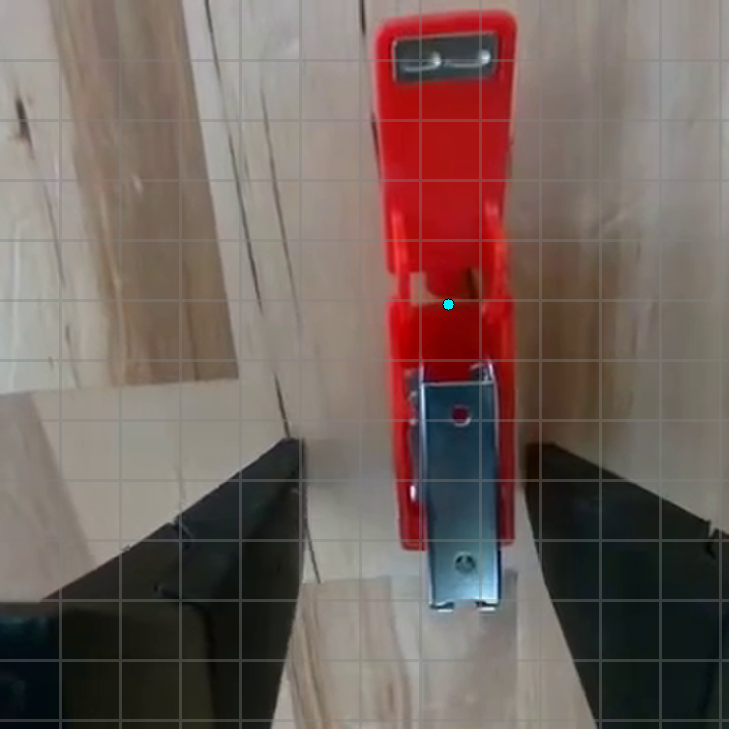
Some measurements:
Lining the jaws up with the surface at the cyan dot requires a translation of 0.002 m right and 0.033 m up.
